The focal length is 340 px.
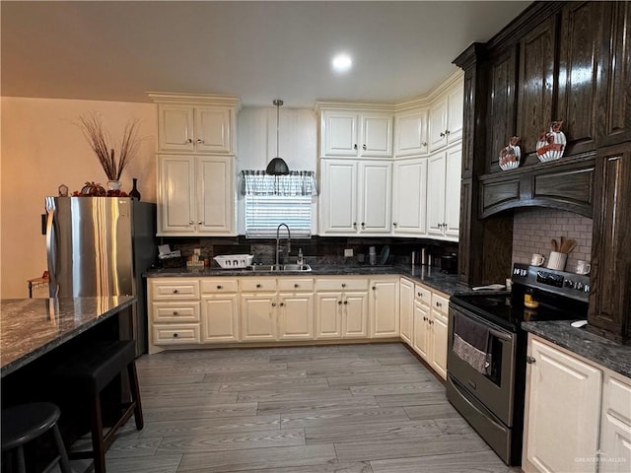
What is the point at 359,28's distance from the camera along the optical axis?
2395 millimetres

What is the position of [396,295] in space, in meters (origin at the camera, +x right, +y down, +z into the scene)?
(0.91, 0.65, 3.77)

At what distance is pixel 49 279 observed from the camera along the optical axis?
127 inches

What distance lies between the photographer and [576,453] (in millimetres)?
1533

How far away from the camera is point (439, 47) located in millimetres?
2689

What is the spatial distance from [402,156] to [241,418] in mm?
3111

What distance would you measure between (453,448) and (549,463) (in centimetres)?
56

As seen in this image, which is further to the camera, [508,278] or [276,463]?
[508,278]

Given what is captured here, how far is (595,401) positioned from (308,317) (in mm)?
2620

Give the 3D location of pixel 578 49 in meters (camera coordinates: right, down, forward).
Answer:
(1.49, -1.06, 1.91)

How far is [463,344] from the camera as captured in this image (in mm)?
2322

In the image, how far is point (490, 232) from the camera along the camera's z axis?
114 inches

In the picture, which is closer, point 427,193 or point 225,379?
point 225,379

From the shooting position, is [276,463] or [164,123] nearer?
[276,463]

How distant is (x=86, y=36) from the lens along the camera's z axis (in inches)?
98.7

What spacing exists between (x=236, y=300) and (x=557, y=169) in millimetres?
3010

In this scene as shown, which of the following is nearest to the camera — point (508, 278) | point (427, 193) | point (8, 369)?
point (8, 369)

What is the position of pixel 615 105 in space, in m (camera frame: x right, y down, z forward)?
(1.46, -0.63, 1.64)

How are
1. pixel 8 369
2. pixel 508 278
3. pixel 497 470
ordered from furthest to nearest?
pixel 508 278, pixel 497 470, pixel 8 369

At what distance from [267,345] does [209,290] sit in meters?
0.89

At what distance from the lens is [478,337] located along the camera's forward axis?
215cm

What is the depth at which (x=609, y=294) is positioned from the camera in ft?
5.35

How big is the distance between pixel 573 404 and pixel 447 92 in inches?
110
